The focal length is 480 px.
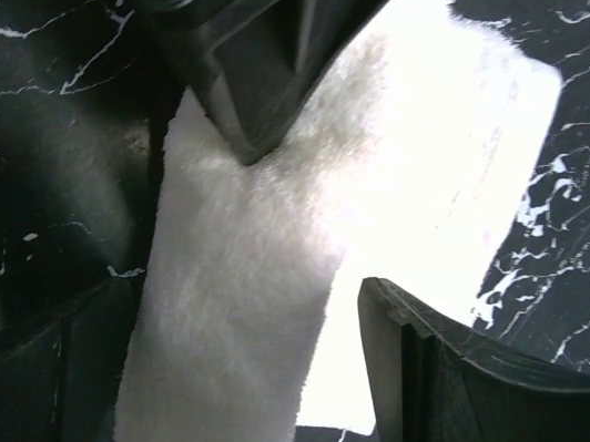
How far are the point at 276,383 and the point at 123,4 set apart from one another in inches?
4.96

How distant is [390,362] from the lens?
11.4cm

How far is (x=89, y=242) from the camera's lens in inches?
6.13

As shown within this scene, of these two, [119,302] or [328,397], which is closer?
[119,302]

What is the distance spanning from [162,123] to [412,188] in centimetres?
9.5

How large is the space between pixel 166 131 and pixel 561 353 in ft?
0.82

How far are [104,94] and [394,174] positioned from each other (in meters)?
0.10

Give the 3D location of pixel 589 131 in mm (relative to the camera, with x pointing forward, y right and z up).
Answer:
(253, 150, 46)

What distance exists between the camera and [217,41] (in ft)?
0.24

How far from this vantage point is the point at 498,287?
0.24 m

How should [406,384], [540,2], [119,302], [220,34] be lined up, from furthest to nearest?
[540,2]
[119,302]
[406,384]
[220,34]

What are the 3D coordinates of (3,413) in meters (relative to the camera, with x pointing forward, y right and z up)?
(0.071, -0.045, -0.030)

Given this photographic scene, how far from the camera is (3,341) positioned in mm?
88

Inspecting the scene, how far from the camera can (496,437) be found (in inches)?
2.59

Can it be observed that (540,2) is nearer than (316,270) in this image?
No

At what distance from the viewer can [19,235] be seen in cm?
14.6

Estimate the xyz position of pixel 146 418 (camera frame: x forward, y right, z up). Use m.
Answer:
(0.143, -0.045, -0.060)

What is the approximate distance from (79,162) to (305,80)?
0.08 meters

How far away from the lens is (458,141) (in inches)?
7.58

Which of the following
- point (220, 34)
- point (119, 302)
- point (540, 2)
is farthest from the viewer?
point (540, 2)

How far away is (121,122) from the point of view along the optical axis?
15.4 centimetres

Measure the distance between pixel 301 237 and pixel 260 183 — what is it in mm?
21

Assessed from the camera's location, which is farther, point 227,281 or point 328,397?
point 328,397
